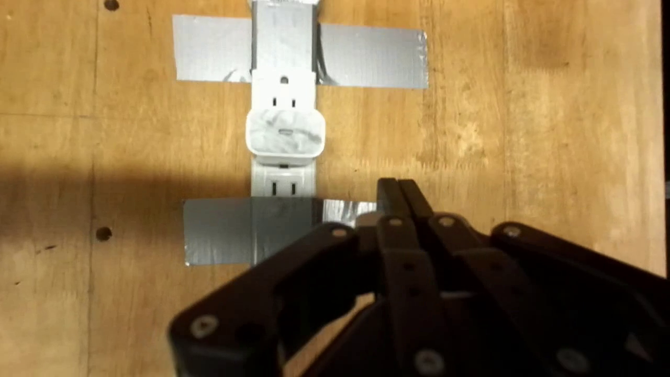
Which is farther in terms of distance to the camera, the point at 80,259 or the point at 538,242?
the point at 80,259

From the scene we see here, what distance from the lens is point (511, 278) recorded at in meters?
0.099

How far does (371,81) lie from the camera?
0.298m

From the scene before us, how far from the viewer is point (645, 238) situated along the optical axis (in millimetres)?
322

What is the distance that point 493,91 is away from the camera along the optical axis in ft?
1.030

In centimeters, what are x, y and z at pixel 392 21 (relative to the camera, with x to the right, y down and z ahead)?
(4.5, -13.5, 30.5)

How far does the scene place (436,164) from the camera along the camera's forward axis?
302mm

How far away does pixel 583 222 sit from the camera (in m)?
0.315

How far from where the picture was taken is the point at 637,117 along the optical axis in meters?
0.330

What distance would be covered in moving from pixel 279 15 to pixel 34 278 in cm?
23.4

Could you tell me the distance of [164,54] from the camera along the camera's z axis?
272mm

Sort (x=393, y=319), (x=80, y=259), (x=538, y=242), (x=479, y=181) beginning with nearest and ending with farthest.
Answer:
1. (x=393, y=319)
2. (x=538, y=242)
3. (x=80, y=259)
4. (x=479, y=181)

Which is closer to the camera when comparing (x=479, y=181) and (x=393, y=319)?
(x=393, y=319)

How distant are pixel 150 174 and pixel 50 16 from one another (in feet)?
0.417

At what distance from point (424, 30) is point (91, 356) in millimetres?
334

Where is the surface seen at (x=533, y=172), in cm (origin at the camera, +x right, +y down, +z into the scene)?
(16.1, -1.6, 31.4)

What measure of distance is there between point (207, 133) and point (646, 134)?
0.363m
